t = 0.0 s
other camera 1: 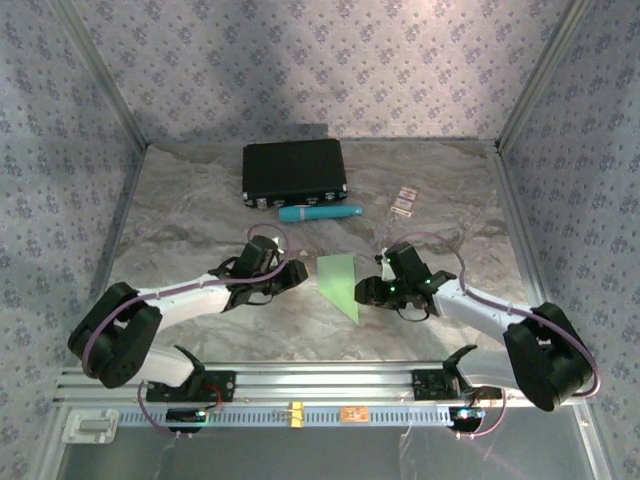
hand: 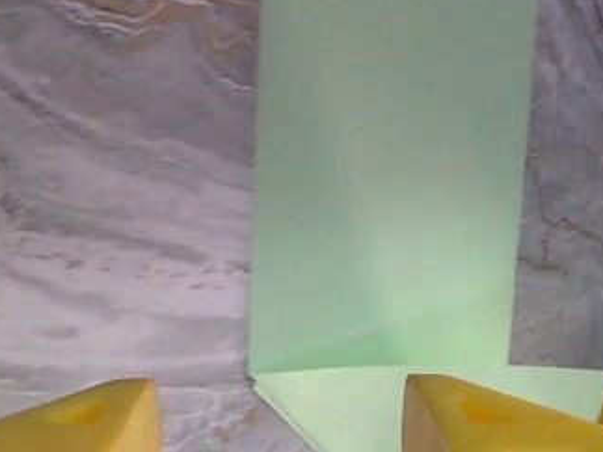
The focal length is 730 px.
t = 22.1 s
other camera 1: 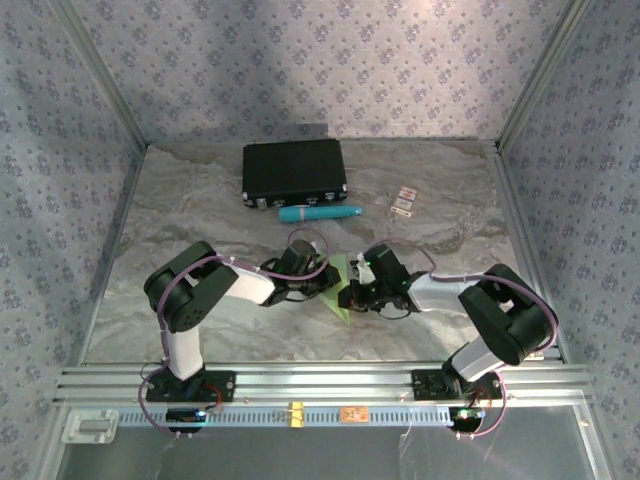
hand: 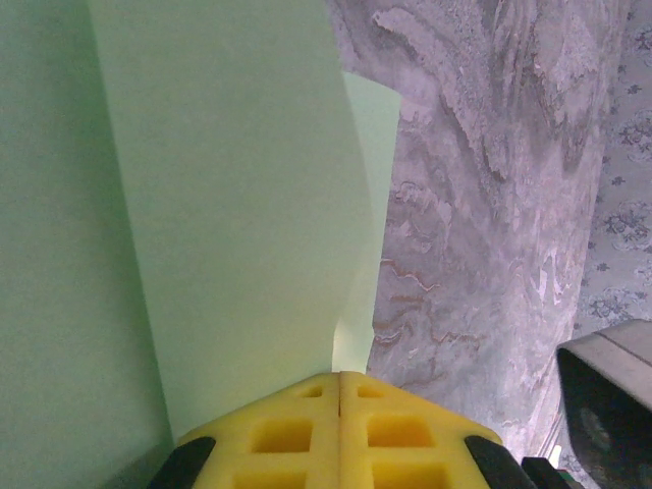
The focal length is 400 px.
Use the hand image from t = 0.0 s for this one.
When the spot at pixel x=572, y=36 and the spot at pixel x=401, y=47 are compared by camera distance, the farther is the spot at pixel x=572, y=36.
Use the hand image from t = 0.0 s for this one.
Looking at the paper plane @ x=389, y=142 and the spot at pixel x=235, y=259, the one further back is the paper plane @ x=389, y=142.
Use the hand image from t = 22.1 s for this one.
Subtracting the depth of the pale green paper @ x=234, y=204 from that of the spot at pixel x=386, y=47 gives 3.1 centimetres.
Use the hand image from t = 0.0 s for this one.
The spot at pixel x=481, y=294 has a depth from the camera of 22.4 centimetres.
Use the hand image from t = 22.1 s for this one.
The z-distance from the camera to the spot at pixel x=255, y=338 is 7.4 centimetres.
